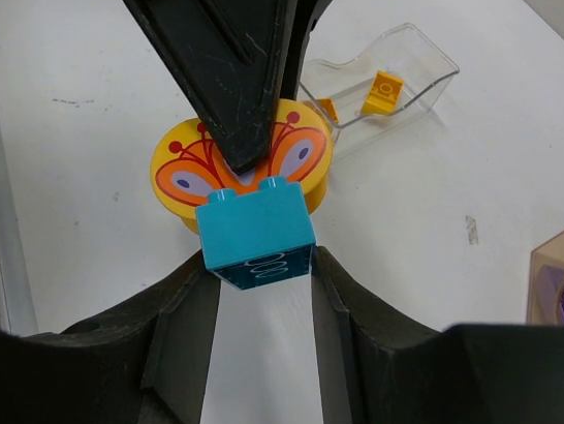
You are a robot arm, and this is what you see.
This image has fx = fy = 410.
> Tell me the distance from the camera to pixel (510, 157).
roughly 17.4 in
> Tell me the distance from the camera to pixel (466, 232).
roughly 15.5 in
> Tell me the distance from the camera to pixel (341, 364).
roughly 2.8 in
> Tell me the distance from the camera to pixel (431, 180).
roughly 16.4 in
> Tell me the distance from the camera to pixel (32, 288).
roughly 12.7 in
> Tell me the distance from the camera to pixel (224, 12).
roughly 5.4 in
> How long would a straight line from pixel (224, 12) to pixel (341, 364) be?
roughly 4.7 in
